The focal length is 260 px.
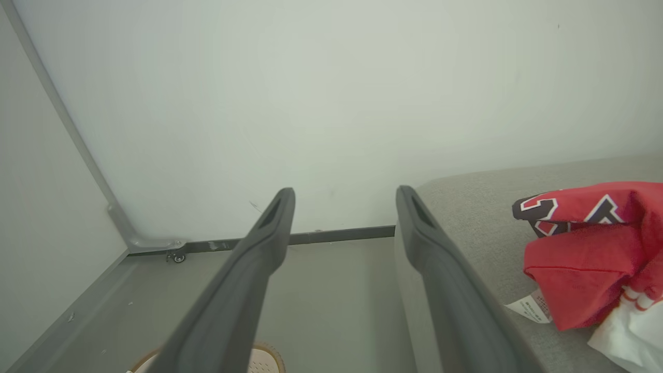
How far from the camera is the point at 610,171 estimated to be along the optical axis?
42.0cm

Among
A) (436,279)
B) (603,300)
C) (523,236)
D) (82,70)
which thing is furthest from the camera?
(82,70)

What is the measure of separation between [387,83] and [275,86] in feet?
0.991

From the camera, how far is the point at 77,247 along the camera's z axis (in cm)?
78.0

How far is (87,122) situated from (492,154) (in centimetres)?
126.4

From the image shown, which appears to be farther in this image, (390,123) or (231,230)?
(231,230)

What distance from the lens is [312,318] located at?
722 mm

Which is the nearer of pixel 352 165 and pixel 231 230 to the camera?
pixel 352 165

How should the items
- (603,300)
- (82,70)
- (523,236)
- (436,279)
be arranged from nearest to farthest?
(436,279)
(603,300)
(523,236)
(82,70)

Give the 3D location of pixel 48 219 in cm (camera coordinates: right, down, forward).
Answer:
(-81.8, 4.0, 71.1)

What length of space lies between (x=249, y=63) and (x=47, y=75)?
634 millimetres

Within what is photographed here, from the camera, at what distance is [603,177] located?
0.406 metres

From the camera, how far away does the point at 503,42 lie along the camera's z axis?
2.007 ft

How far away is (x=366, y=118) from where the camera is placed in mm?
736

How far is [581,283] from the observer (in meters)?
0.199

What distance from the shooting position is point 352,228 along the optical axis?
94.7 cm

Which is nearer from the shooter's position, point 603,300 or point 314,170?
point 603,300

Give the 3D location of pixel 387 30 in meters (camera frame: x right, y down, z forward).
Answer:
(0.136, -0.427, 0.620)

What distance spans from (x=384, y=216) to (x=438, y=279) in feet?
2.803

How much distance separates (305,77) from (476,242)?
1.913 ft

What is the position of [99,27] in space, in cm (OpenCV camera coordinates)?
(-62.3, -47.7, 65.7)

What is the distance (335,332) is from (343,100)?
2.060ft

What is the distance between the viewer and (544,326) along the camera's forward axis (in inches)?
9.61
